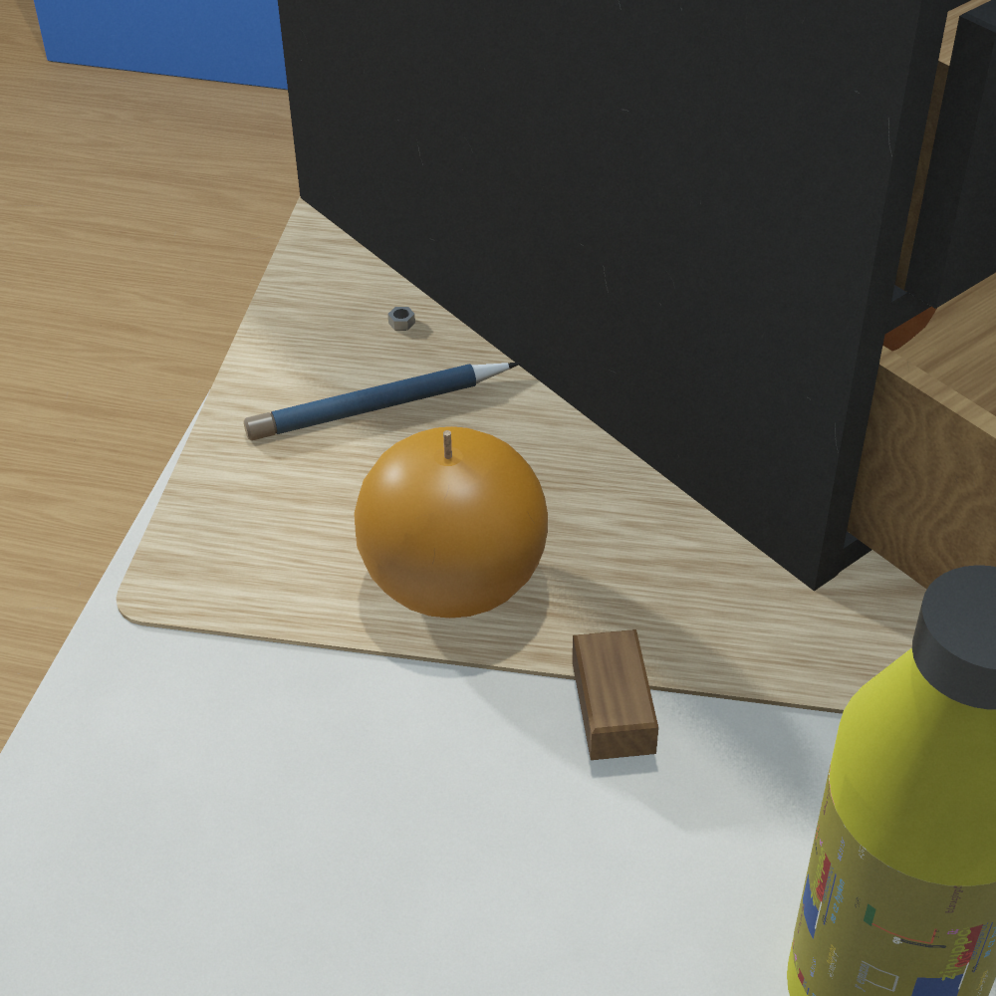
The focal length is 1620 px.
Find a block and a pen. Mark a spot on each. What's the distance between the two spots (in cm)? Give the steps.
Block: pixel (615, 695), depth ≈ 50.7 cm
Pen: pixel (370, 399), depth ≈ 62.3 cm
Difference across the image ≈ 13.1 cm
Depth difference = 62.3 - 50.7 = 11.6 cm
Straight-line distance = √(difference across the image² + depth difference²) = √(13.1² + 11.6²) = 17.5 cm
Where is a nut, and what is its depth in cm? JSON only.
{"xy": [401, 318], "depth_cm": 67.1}
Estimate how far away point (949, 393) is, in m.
0.500
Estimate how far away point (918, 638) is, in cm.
35.0
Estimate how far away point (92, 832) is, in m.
0.494
